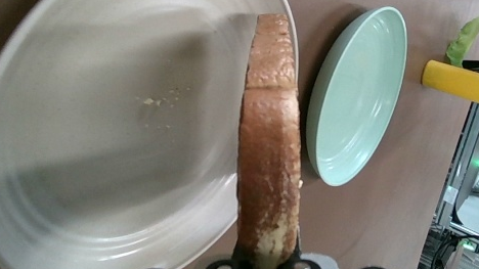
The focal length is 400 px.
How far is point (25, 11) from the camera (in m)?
0.16
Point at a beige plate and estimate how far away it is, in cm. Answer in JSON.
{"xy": [87, 94], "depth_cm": 18.8}
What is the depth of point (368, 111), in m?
0.50
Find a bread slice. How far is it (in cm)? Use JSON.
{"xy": [269, 145], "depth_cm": 11.6}
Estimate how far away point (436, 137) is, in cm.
97.8
